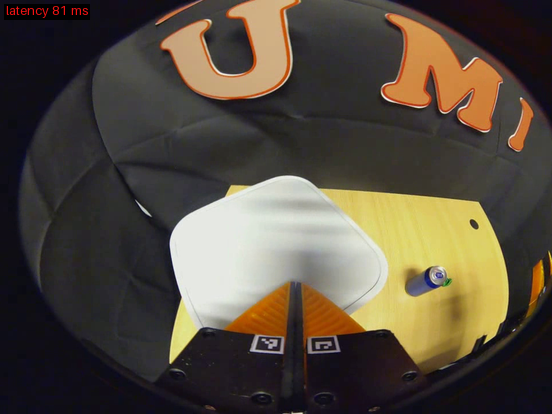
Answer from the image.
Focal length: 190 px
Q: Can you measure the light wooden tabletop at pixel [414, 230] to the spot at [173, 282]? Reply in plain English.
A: The real-world distance between the light wooden tabletop at pixel [414, 230] and the spot at [173, 282] is approximately 93.7 cm.
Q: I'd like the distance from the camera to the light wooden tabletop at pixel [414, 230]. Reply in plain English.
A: The photo places the light wooden tabletop at pixel [414, 230] at a depth of 47.2 cm.
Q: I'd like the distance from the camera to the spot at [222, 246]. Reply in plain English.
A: The depth of the spot at [222, 246] is 19.8 cm.
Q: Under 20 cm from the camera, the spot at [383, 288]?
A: No
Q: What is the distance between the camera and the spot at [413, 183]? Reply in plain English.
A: In this image, the depth of the spot at [413, 183] is roughly 48.7 cm.
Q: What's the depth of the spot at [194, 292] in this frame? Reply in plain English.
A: The depth at the spot at [194, 292] is 15.4 cm.
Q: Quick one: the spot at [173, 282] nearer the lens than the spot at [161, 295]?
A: No
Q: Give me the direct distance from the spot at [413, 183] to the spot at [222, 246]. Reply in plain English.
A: Measured in 3D, the distance from the spot at [413, 183] to the spot at [222, 246] is 60.8 cm.
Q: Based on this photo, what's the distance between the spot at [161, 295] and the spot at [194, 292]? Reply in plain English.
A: The distance of the spot at [161, 295] from the spot at [194, 292] is about 58.4 cm.
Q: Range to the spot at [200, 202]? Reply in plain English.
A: The distance from the camera to the spot at [200, 202] is 69.8 cm.
